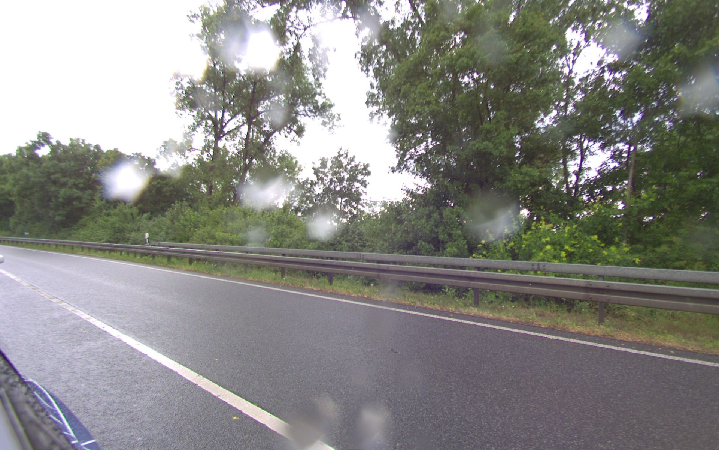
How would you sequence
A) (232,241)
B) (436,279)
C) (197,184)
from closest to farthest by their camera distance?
(436,279)
(232,241)
(197,184)

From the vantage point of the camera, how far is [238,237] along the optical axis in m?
15.3

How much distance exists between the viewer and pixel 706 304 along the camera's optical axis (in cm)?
473

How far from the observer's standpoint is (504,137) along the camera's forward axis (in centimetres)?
886

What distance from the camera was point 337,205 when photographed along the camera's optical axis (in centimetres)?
3904

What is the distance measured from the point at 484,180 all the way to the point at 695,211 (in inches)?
187

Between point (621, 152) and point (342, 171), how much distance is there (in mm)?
36990

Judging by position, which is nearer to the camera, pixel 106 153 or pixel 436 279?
pixel 436 279

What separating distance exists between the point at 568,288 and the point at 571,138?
6956mm

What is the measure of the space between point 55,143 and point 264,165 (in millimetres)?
20905

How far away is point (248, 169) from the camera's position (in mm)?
35540

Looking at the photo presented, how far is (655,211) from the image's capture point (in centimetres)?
858

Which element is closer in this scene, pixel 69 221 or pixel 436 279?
pixel 436 279

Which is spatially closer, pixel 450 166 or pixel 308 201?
pixel 450 166

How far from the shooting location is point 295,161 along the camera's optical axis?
1942 inches

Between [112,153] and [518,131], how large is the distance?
41305 millimetres

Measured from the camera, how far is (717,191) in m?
7.26

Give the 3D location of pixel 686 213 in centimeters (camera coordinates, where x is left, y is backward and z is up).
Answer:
(-726, -815, 22)

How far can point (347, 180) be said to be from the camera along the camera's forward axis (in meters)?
46.2

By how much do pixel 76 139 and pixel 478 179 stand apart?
44.4m

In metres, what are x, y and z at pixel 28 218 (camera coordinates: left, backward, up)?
(40.19, -46.10, 0.57)

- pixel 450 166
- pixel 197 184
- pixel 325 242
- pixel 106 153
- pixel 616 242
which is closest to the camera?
pixel 616 242

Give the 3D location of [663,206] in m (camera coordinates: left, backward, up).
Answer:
(-7.26, -8.75, 0.39)
